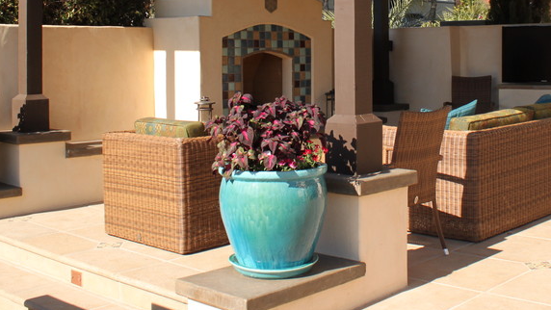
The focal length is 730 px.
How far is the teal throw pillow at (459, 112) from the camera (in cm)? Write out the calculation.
Opposite edges: (445, 122), (477, 103)
True size ≈ 30.4 cm
Size in the image = sqrt((477 - 445)^2 + (122 - 103)^2) = 37 px
Depth = focal length * true size / size in the image = 730 * 30.4 / 37 = 599.8 cm
